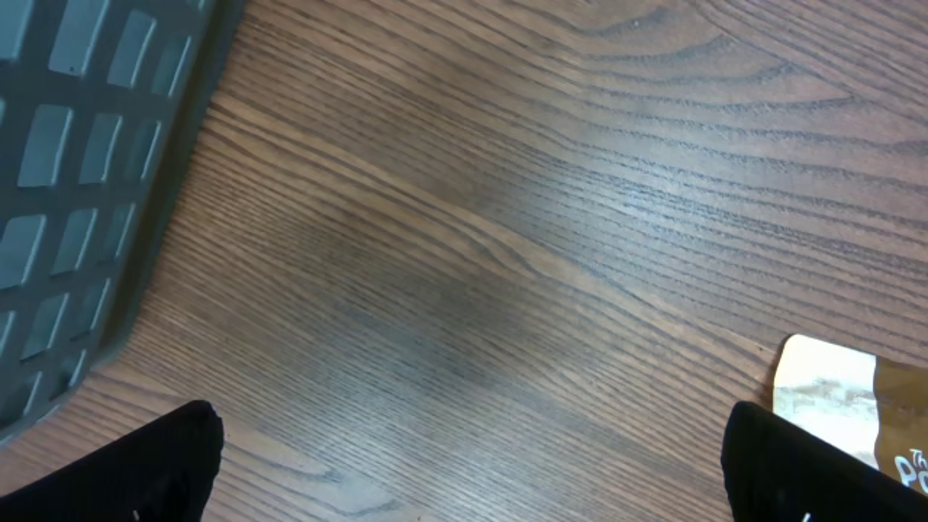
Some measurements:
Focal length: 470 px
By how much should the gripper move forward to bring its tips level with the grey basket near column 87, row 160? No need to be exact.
4 in
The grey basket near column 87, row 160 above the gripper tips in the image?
Yes
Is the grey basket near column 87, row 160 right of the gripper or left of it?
Left
